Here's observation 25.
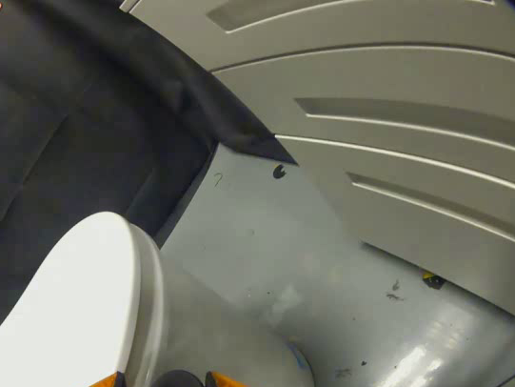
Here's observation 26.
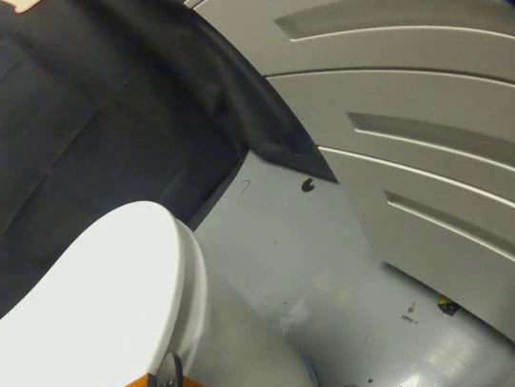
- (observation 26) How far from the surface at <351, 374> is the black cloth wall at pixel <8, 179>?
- around 1090 millimetres
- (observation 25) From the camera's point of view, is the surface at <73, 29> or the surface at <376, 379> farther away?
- the surface at <73, 29>
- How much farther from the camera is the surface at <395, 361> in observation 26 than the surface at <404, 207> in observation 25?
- 83 millimetres
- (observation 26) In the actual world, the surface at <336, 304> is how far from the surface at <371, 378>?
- around 173 millimetres
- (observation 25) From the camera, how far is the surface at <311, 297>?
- around 544 millimetres
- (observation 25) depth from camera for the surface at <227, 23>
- around 210 millimetres
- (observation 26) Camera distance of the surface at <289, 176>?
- around 858 millimetres
